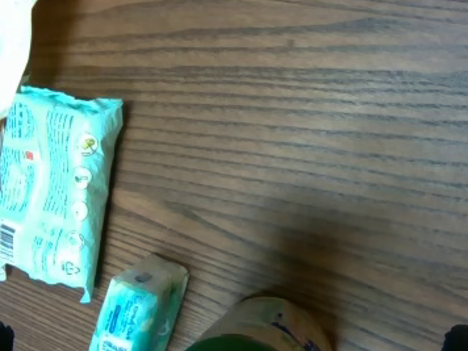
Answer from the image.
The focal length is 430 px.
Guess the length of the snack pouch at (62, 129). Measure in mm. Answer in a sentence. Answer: It's 112 mm long.
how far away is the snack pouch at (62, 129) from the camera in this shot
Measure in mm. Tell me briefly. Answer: 236 mm or so.
